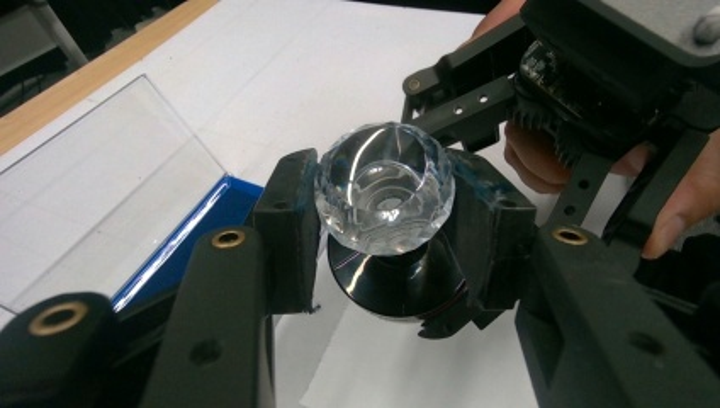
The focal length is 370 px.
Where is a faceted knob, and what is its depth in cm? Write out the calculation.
Position in the image: (386, 199)
Opposite edges: (316, 189), (454, 189)
Apparent span = 454 - 316 = 138 px
Actual span ≈ 3.5 cm
Distance from the camera = focal length × actual span / apparent span = 370 × 3.5 / 138 = 9.4 cm
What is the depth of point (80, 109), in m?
0.36
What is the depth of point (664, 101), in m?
0.12
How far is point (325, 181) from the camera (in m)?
0.09
